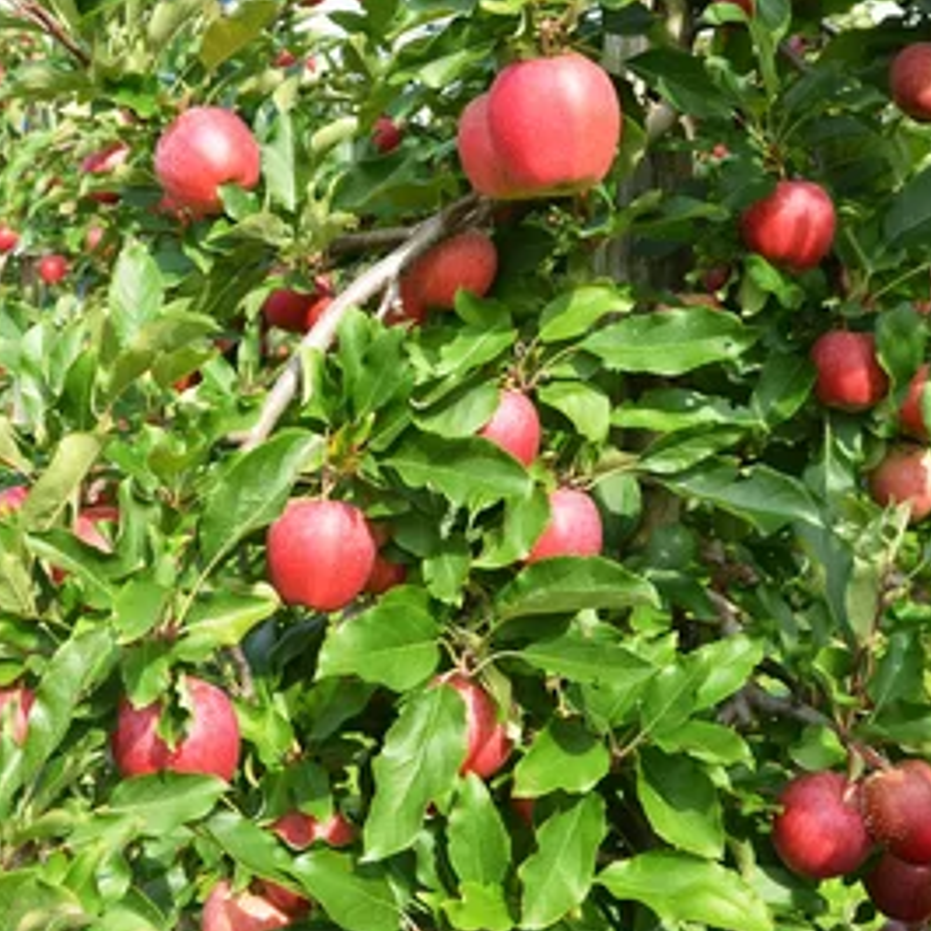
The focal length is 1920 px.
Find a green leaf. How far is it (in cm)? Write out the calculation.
Position in the image: (414, 768)
Edge pixels: (376, 859), (449, 687)
Span in the image = √((449 - 376)² + (859 - 687)²) = 187 px
Real span ≈ 10.0 cm
Depth = focal length × real span / span in the image = 1920 × 10.0 / 187 = 102.7 cm
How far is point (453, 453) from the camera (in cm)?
107.4
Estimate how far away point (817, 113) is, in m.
1.242
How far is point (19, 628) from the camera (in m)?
1.047
